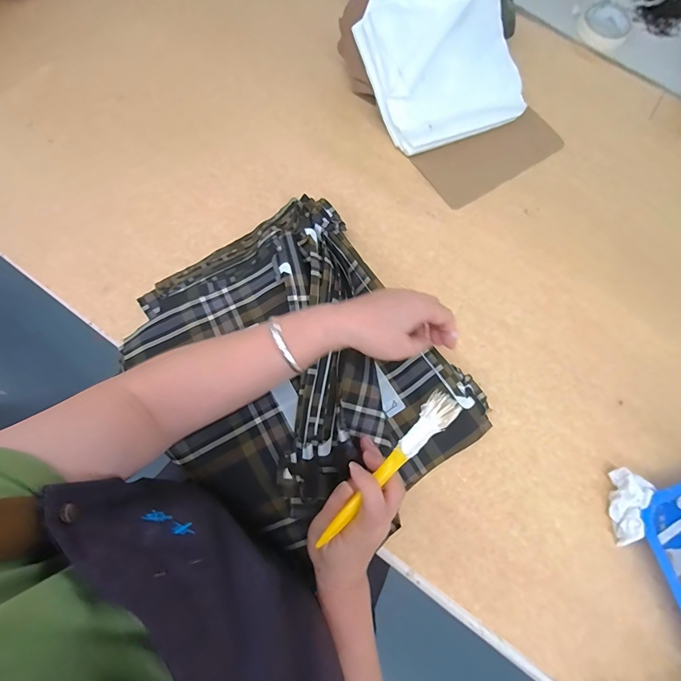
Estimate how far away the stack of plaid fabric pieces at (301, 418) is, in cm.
43.0
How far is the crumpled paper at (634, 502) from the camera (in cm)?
43.0
